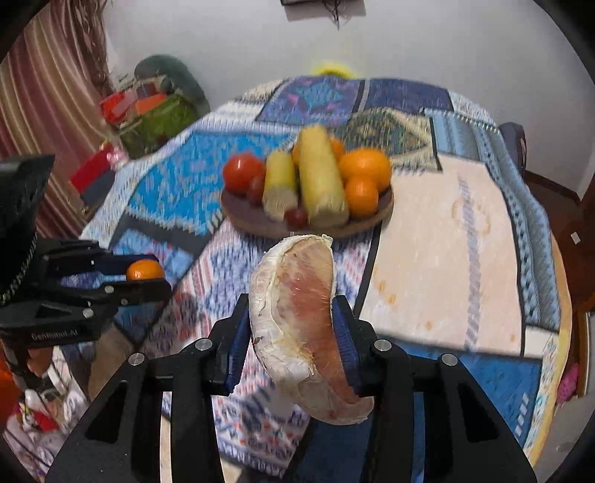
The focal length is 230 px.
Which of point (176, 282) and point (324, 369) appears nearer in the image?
point (324, 369)

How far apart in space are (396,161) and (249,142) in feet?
0.865

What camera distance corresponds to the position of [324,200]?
0.184 metres

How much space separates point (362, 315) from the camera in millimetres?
169

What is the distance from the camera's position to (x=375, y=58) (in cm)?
83.9

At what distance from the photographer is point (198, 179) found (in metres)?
0.325

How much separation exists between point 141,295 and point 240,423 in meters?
0.116

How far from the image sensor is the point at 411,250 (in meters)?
0.192

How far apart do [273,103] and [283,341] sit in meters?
0.511

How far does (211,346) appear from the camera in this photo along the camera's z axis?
75 mm

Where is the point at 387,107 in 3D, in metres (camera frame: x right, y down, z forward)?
(0.185, -0.267, 0.355)

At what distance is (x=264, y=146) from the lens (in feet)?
1.215

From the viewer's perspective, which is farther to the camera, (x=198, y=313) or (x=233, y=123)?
(x=233, y=123)

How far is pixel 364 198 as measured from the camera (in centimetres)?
19.3

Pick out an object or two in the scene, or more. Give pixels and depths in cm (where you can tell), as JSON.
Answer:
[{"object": "peeled pomelo wedge", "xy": [298, 316], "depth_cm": 10.3}, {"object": "striped curtain", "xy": [45, 93]}, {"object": "orange", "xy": [145, 269], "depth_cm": 14.8}, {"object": "green basket", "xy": [156, 119], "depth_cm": 111.3}]

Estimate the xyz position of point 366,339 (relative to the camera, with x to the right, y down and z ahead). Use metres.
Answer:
(0.029, 0.035, 0.079)

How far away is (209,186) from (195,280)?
0.149 metres

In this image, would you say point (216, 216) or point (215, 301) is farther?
point (216, 216)
